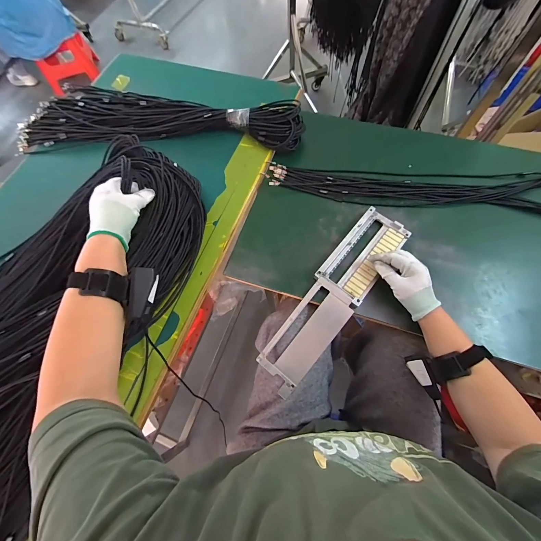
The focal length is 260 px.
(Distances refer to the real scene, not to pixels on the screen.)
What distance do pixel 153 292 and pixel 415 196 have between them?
55.9 cm

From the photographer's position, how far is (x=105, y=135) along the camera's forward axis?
661mm

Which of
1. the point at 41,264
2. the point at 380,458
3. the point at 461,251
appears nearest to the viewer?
the point at 380,458

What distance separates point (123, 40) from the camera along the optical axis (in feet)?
6.753

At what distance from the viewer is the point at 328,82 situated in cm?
166.3

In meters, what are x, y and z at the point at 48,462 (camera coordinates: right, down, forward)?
(-0.191, 0.165, 0.221)

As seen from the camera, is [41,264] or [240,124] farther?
[240,124]

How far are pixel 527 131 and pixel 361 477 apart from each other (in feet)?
5.792

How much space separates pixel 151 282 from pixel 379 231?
444 millimetres

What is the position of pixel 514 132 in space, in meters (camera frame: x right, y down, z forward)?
(1.216, -0.688, 1.284)

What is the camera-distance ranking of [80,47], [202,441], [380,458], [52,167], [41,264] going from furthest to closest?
[80,47], [202,441], [52,167], [41,264], [380,458]

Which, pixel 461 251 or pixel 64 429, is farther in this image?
pixel 461 251

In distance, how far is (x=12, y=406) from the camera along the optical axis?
0.382 meters

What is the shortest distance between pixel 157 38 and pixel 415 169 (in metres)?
2.285

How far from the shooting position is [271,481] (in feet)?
0.777

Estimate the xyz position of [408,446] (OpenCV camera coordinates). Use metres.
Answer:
(0.173, 0.222, 0.324)

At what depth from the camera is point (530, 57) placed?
782 millimetres

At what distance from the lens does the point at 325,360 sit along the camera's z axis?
0.509 meters

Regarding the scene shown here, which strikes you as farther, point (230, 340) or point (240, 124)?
point (230, 340)

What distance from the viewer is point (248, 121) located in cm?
61.3

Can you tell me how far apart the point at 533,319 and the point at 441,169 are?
0.424m

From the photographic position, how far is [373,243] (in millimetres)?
529

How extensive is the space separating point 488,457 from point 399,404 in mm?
128
